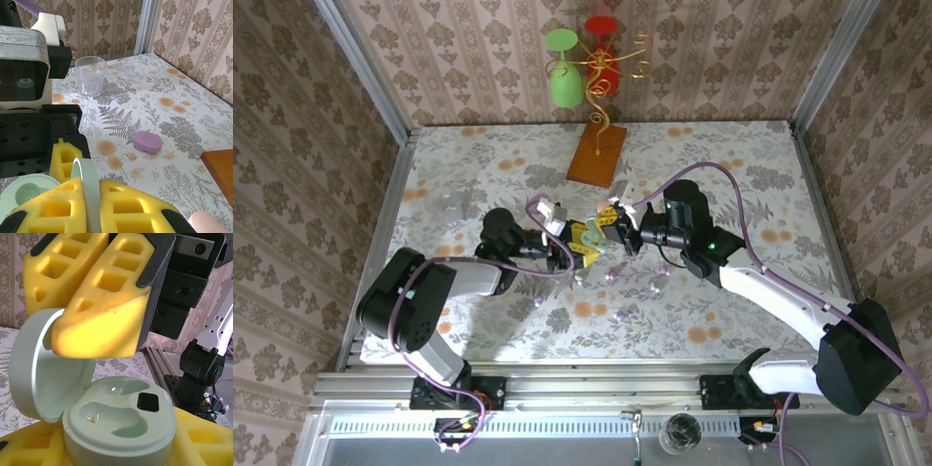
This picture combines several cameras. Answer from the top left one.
<question>Check whether the closed purple case at (148, 142) measures more than 10 centimetres from side to side. Yes or no?</question>
<answer>no</answer>
<question>How far into the scene is the raised lid at (89, 182), counting from the camera in cm? No need to be exact.</question>
<answer>8 centimetres</answer>
